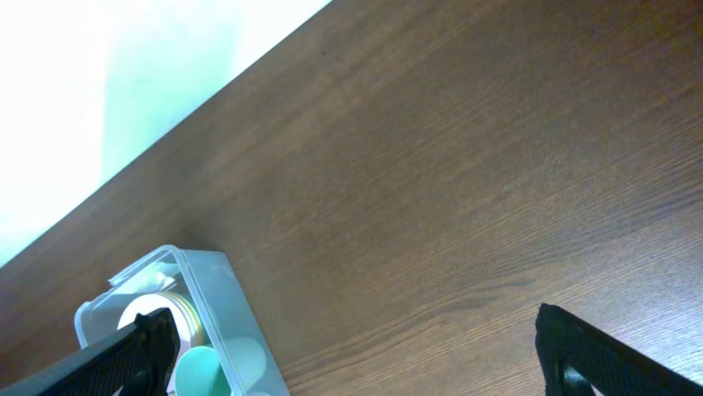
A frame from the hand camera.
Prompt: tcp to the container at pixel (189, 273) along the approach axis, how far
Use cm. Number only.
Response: 25.2

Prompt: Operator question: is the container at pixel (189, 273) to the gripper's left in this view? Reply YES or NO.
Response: YES.

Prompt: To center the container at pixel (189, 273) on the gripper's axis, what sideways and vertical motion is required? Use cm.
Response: left 17.9, down 17.1

